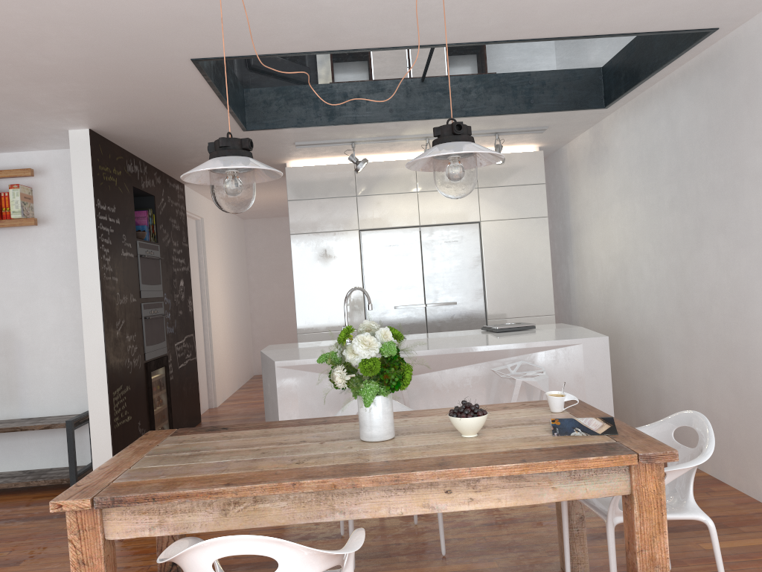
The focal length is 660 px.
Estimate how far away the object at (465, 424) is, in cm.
240.2
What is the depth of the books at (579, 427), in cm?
241.1
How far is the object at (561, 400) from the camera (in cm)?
270.7
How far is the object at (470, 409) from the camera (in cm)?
240.2
